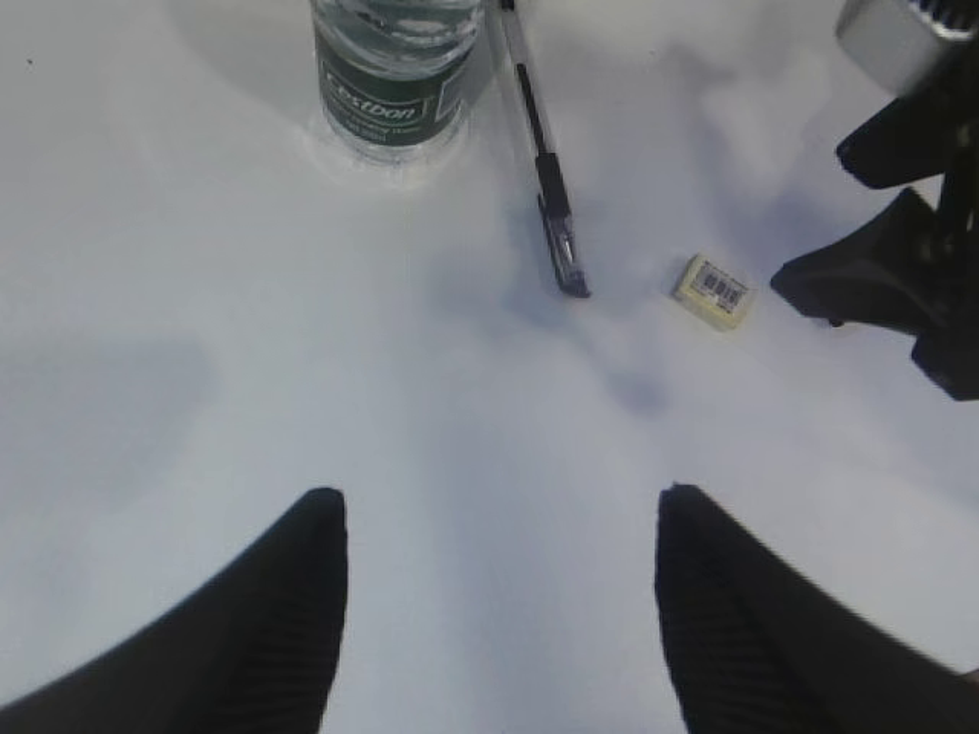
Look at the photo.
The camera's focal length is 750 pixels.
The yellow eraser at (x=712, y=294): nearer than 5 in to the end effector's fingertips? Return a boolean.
False
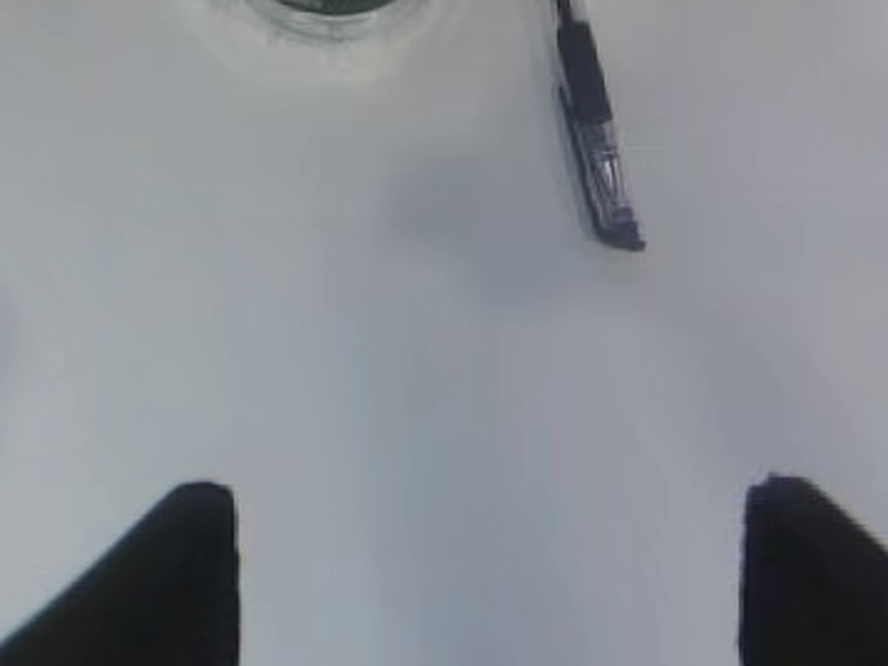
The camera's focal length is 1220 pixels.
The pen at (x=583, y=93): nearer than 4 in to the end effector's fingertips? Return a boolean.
False
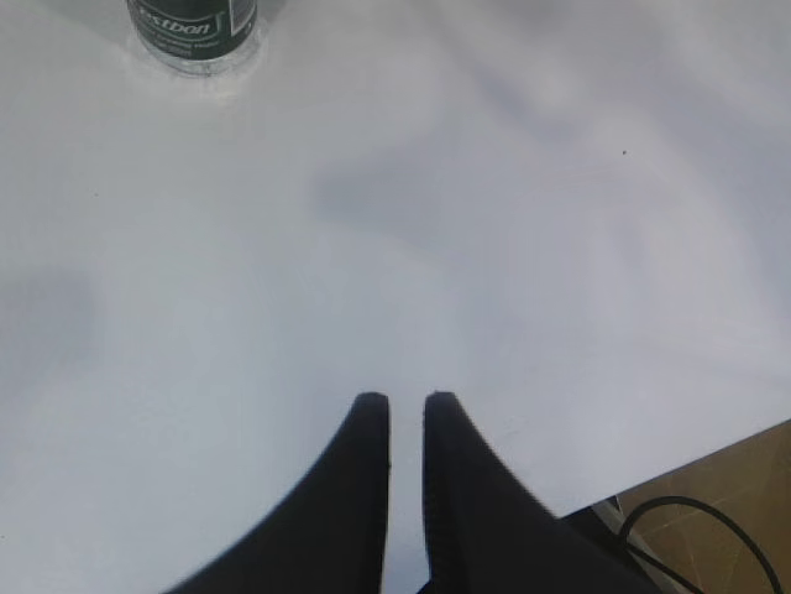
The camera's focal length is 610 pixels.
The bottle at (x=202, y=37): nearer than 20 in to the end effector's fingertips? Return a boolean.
True
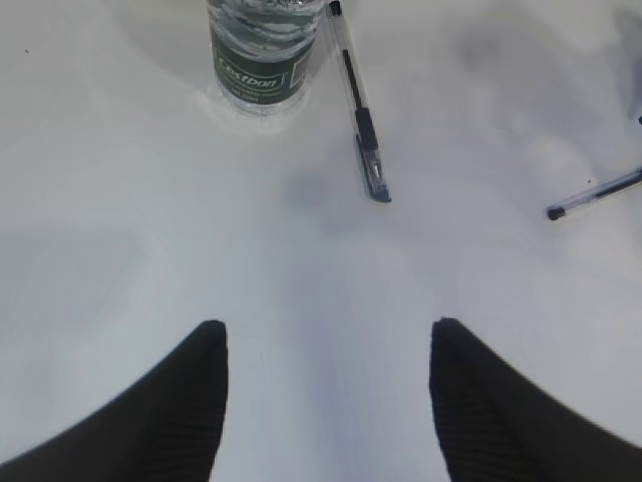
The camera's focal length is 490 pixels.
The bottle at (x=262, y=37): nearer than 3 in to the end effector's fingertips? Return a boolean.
False
